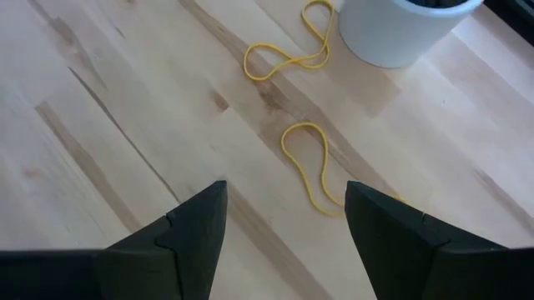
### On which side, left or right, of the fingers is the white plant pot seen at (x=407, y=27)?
Confirmed: right.

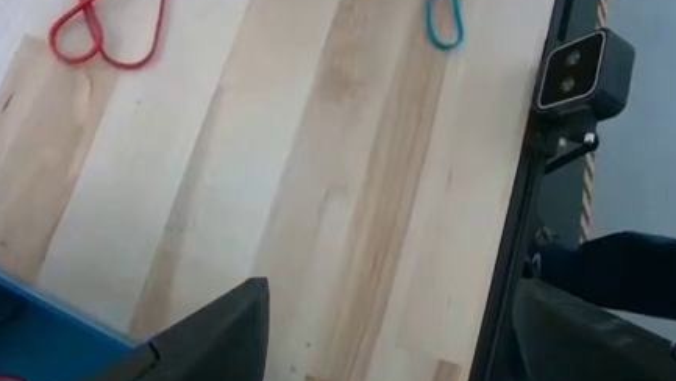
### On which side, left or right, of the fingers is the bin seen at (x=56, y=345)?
Confirmed: left.

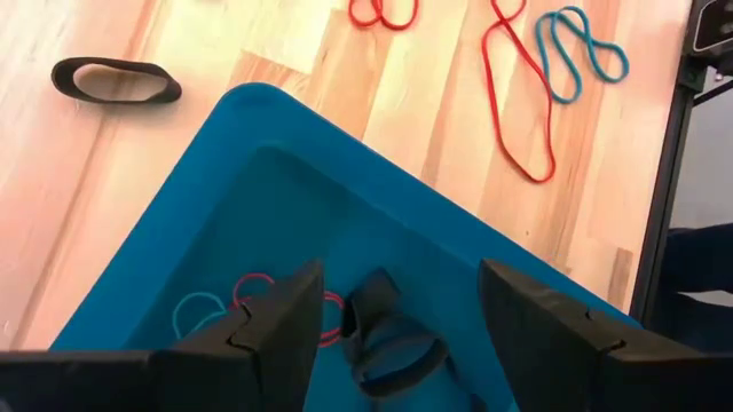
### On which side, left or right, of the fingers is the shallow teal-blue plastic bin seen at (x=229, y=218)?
Confirmed: left.

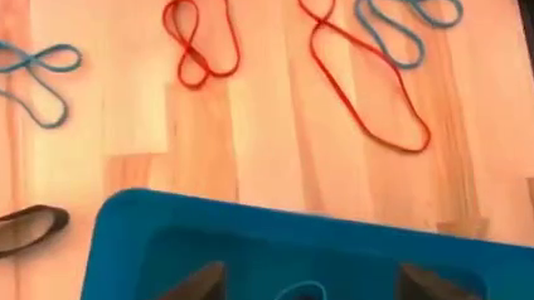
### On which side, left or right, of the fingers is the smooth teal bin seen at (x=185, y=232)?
Confirmed: left.

